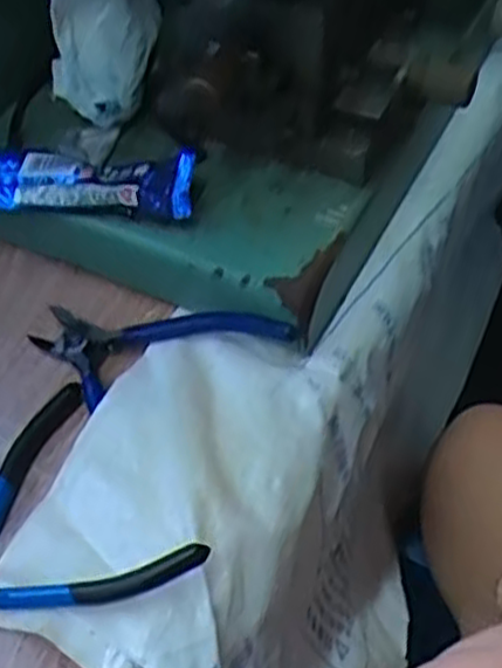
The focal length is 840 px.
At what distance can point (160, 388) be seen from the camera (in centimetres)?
37.1

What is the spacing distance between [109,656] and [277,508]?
89 millimetres

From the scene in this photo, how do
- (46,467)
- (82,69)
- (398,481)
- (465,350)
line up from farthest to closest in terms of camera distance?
(465,350)
(398,481)
(82,69)
(46,467)

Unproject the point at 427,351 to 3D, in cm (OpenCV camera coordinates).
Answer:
(14.7, 1.5, 69.6)

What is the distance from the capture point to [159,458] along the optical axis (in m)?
0.345

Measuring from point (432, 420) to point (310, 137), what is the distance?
409 millimetres

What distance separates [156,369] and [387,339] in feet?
0.373

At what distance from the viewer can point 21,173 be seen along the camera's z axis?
15.97 inches

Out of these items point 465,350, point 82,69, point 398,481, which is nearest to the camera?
point 82,69

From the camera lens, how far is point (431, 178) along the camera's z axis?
46.4cm

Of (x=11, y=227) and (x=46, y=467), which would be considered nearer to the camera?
(x=46, y=467)

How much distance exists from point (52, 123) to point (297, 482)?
222mm

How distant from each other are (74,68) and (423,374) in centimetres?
40.2

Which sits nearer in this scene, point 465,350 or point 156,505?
point 156,505

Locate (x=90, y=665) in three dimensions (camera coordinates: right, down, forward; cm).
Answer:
(-5.8, 12.0, 30.0)

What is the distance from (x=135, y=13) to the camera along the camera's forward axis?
41.5 centimetres

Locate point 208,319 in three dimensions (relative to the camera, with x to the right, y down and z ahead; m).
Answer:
(-0.019, -0.006, 0.391)

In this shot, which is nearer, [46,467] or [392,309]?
[46,467]

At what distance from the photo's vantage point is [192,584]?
311 mm

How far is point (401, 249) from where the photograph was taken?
1.397 ft

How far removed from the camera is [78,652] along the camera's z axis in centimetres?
30.0

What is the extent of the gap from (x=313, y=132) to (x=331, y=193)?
0.093 ft

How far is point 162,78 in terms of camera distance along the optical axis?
1.389 feet
